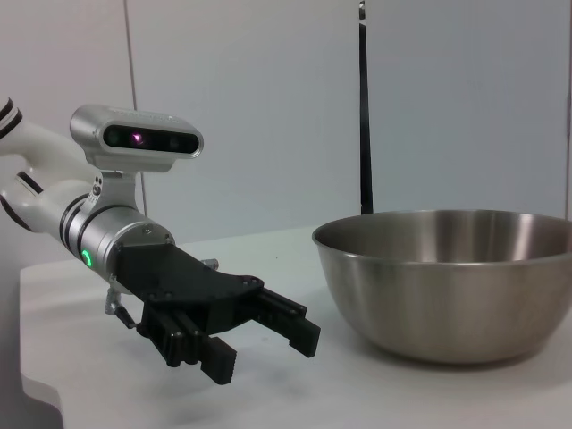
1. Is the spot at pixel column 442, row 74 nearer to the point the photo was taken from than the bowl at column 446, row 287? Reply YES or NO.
NO.
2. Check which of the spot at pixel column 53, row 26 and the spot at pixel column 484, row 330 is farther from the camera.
The spot at pixel column 53, row 26.
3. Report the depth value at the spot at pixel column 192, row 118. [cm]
About 85 centimetres.
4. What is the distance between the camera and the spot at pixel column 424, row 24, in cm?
About 83 centimetres.
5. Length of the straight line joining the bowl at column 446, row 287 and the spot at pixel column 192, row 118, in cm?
About 59 centimetres.
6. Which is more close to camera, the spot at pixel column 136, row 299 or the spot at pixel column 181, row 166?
The spot at pixel column 136, row 299.
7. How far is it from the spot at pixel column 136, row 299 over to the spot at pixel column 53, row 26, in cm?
About 41 centimetres.
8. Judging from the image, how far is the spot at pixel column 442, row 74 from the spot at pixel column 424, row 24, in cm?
About 9 centimetres.
